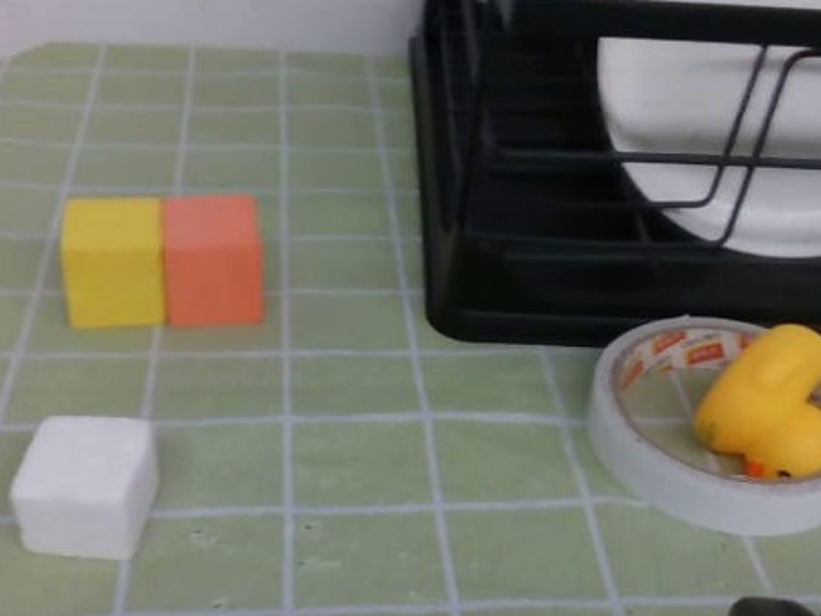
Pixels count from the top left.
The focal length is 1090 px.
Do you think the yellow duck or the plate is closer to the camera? The yellow duck is the nearer one.
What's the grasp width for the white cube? 4.5 cm wide.
